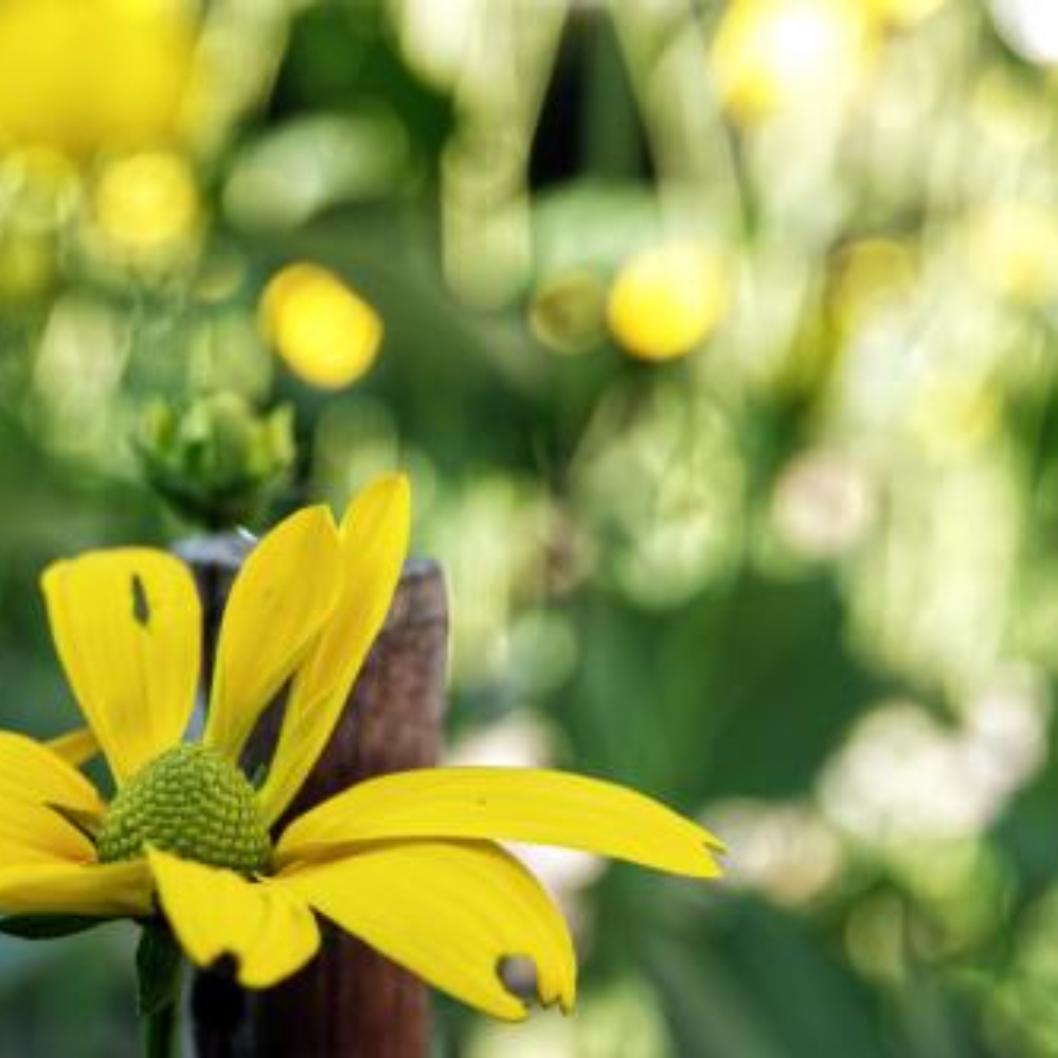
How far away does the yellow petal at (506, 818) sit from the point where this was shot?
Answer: Approximately 12.7 inches.
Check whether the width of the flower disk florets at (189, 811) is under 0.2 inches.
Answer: No.
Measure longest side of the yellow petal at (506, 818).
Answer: Around 1.6 inches, longest side.
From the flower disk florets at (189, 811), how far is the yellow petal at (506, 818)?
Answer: About 1.3 inches apart.
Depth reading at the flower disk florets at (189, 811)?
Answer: About 13.3 inches.
